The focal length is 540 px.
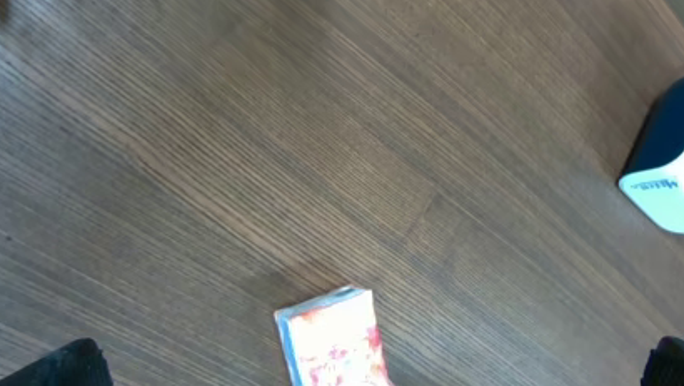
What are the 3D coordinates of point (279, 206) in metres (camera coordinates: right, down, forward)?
(-0.035, 0.008, 0.317)

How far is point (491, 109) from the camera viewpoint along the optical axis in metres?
0.377

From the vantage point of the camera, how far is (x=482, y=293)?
14.69 inches

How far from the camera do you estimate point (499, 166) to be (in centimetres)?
37.9

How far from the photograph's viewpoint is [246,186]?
0.309m

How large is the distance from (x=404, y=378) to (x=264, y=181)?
0.155 m

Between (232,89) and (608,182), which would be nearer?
(232,89)

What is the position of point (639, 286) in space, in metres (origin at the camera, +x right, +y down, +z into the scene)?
(0.249, 0.078, 0.436)

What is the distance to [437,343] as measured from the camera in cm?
35.9

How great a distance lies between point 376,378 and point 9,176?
0.214m

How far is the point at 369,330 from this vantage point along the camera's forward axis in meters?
0.307

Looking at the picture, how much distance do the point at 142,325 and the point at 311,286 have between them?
0.304ft

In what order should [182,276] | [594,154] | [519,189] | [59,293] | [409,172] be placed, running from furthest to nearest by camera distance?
[594,154] → [519,189] → [409,172] → [182,276] → [59,293]

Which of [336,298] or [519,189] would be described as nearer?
[336,298]

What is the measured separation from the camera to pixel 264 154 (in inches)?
12.35

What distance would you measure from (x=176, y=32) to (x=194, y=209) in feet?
0.314

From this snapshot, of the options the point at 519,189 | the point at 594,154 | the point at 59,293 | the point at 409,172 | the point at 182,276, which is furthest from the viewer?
the point at 594,154

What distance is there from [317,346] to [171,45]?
0.586 feet

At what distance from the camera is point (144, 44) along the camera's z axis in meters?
0.289

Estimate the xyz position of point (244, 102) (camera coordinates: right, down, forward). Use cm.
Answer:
(-5.5, -5.1, 31.0)

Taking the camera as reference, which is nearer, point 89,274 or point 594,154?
point 89,274

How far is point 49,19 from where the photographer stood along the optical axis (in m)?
0.273

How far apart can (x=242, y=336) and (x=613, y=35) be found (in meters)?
0.369
